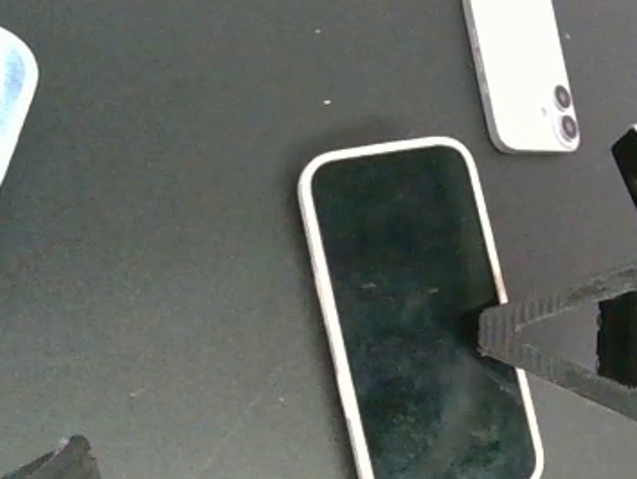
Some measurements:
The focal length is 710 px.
How much distance lies between the surface at column 497, row 206 and the surface at column 85, row 27, point to point? Answer: 20 cm.
How much distance lies between the surface at column 215, row 90 and the surface at column 380, row 153, point to point? Answer: 7 cm.
How much distance lies between the surface at column 583, row 411 and the surface at column 481, row 173, point to point? Answer: 14 cm.
What is the depth separation between the surface at column 85, row 27 and the surface at column 481, row 173, the farther of the two? Answer: 9 cm.
Is the distance from the camera to the surface at column 380, row 153 greater than the distance to the surface at column 497, row 206? (yes/no) Answer: No.
